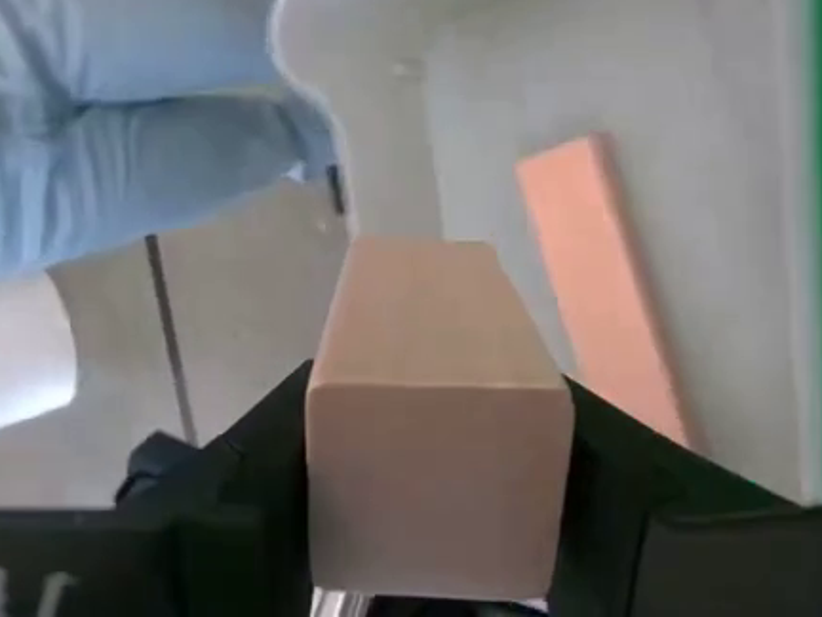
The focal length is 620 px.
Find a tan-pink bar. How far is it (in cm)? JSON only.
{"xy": [602, 284], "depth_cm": 23.1}
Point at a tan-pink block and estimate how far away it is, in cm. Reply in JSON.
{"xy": [438, 416], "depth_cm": 7.0}
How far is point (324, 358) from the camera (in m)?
0.076
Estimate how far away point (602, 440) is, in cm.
7.3
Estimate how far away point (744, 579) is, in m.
0.047
